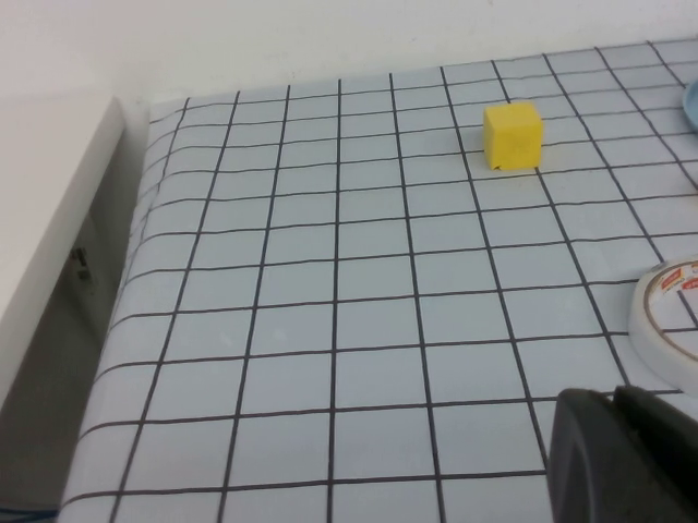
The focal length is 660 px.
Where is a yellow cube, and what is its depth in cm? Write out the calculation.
Position in the image: (513, 135)
Edges: (513, 102), (513, 169)
Apparent span = 169 − 102 = 67 px
Actual span ≈ 5.0 cm
Depth = focal length × actual span / apparent span = 660 × 5.0 / 67 = 49.3 cm
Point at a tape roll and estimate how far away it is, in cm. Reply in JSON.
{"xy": [671, 316], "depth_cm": 36.8}
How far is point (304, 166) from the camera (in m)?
0.536
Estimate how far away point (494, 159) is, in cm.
49.5
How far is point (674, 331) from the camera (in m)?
0.359
